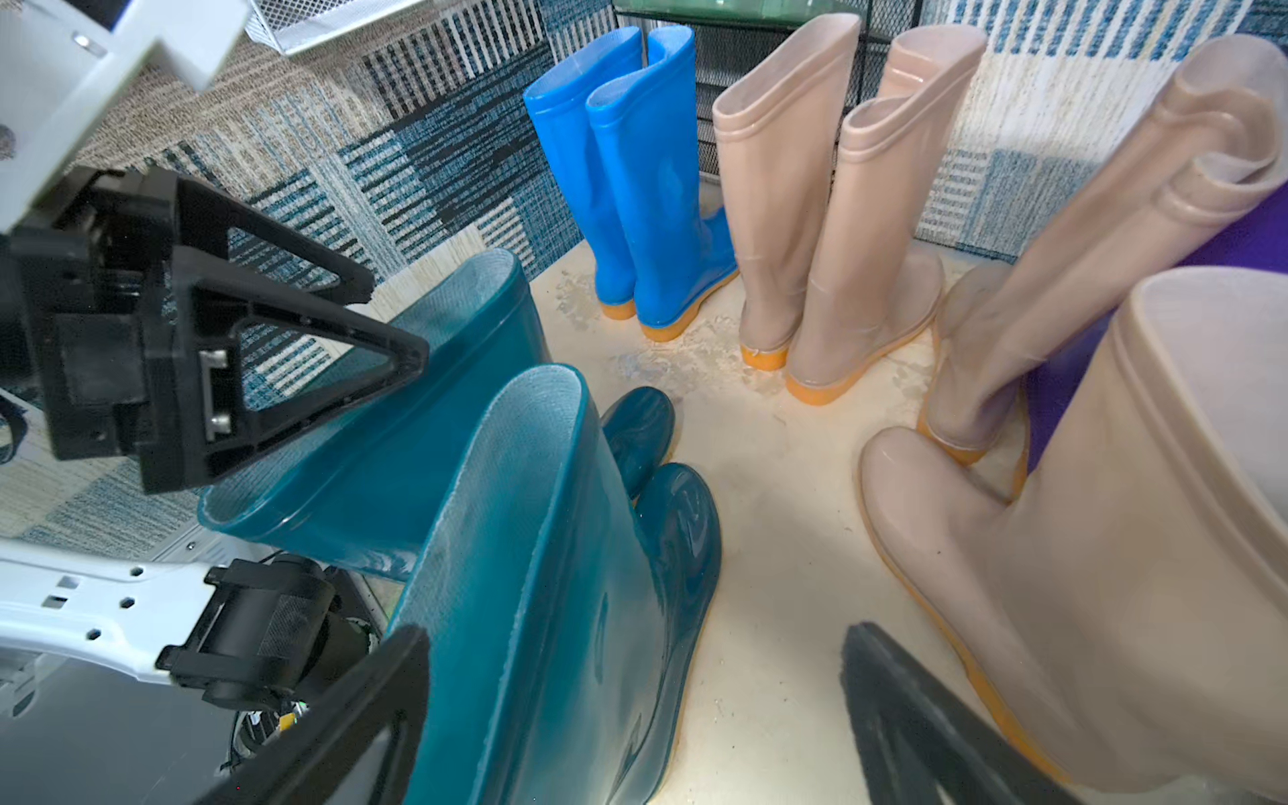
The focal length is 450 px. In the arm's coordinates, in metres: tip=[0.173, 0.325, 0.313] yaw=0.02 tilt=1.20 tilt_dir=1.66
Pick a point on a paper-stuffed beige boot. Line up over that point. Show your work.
Paper-stuffed beige boot: at (775, 115)
Spot straight below the gripper: (719, 781)
Error right in the image ≈ 0.095 m
Error up in the image ≈ 0.340 m
Image right, in the arm's axes = (cos(yaw), sin(yaw)) = (cos(0.02), sin(0.02)) = (1.000, 0.020)
Image up, in the arm's axes = (-sin(yaw), cos(yaw)) = (-0.020, 1.000)
Move = error right × image right + error up × image up = 0.095 × (1.000, 0.020) + 0.340 × (-0.020, 1.000) = (0.088, 0.342) m
Target = tip + move = (0.173, 0.325) + (0.088, 0.342) = (0.261, 0.667) m
Distance to move = √(0.088² + 0.342²) = 0.353 m
Lined up to begin with (within 0.02 m)? 0.353 ≥ 0.02, so no
